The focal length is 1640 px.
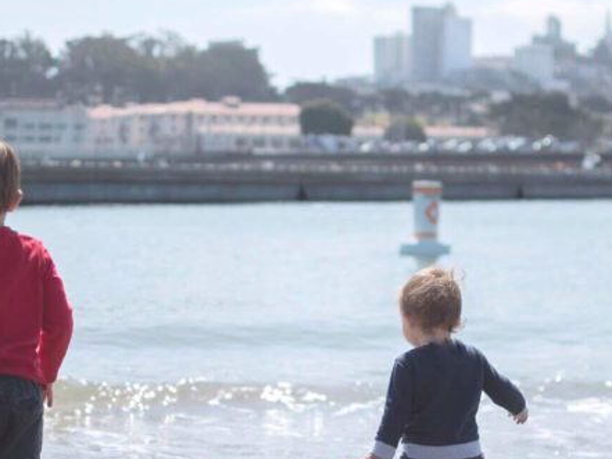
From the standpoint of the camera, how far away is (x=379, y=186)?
79.6 m

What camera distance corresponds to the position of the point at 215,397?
35.1 ft

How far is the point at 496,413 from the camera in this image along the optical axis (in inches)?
373

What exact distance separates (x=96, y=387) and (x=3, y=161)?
6651 millimetres

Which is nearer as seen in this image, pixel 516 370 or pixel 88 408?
pixel 88 408

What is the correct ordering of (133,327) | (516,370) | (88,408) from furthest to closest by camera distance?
(133,327) > (516,370) > (88,408)

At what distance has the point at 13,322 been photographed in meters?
4.32

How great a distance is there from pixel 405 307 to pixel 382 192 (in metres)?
75.0

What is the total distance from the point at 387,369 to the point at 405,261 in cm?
2369

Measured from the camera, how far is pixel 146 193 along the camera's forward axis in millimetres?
71395

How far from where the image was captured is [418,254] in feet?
125

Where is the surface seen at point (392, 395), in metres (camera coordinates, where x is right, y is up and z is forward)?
(0.27, -0.52, 5.07)

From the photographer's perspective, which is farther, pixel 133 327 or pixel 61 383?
pixel 133 327

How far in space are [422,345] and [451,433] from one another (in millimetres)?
287

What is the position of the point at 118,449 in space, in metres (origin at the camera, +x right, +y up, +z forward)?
(-0.94, -1.10, 8.15)

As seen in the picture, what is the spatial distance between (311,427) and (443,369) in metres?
4.32

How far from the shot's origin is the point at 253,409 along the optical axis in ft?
33.2

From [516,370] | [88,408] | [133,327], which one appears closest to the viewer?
[88,408]

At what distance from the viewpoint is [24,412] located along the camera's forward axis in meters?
4.33

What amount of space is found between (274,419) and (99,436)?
4.35ft

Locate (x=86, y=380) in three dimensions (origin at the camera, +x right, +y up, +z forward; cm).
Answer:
(-158, -109, 1180)

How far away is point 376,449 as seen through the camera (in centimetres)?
495
